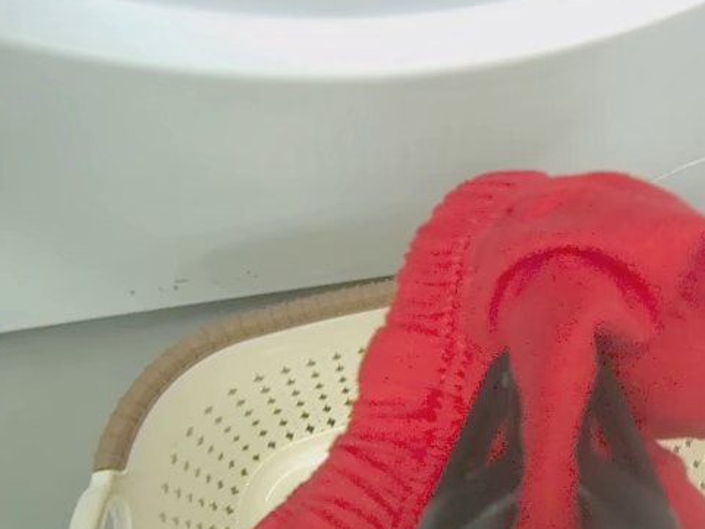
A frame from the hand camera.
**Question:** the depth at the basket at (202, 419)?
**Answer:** 14.8 inches

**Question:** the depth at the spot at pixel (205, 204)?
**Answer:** 16.0 inches

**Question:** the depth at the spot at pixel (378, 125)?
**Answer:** 13.7 inches

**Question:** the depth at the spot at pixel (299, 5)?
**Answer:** 11.6 inches

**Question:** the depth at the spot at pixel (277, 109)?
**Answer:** 13.2 inches

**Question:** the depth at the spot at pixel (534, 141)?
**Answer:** 14.3 inches

